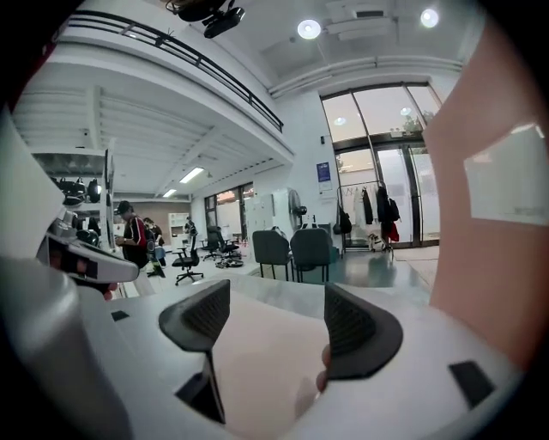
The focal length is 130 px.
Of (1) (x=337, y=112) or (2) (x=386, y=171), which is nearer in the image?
(2) (x=386, y=171)

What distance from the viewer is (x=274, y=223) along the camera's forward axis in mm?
3163

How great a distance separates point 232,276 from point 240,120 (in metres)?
2.114

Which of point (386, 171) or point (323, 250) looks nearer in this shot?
point (323, 250)

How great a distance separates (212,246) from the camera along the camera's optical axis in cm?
420.2

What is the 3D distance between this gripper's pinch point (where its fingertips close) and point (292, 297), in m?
0.266

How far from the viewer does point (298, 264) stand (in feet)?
4.340

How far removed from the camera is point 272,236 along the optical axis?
4.496ft

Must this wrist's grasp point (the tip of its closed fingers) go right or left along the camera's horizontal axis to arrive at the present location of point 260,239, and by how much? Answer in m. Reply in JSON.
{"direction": "left", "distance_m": 0.177}

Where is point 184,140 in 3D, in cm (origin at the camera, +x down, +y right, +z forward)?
(-152.5, -181.3, 200.5)

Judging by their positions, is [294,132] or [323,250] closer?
[323,250]

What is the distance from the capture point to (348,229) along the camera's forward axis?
8.232 ft

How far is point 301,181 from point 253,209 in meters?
1.445

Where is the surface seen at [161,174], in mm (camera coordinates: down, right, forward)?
(-1330, -3487, 3037)

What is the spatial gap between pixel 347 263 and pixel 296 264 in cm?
149.3

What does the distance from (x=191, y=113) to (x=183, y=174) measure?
2572 mm

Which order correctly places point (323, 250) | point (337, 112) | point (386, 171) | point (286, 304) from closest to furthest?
point (286, 304) < point (323, 250) < point (386, 171) < point (337, 112)

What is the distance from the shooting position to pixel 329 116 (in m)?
2.895

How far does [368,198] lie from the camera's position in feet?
7.372

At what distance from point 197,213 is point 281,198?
4.084 meters

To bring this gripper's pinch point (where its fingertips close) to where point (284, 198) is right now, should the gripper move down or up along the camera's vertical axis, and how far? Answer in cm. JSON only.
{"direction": "up", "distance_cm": 53.0}

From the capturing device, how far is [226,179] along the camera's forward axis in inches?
172.89

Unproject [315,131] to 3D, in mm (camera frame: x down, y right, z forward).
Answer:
(-2224, 989, 2917)

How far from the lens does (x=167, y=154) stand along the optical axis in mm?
2242

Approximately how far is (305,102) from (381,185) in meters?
3.038

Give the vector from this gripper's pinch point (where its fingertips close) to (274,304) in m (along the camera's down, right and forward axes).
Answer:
(0.164, 0.002, 0.183)

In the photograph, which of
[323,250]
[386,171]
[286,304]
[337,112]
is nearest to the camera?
[286,304]
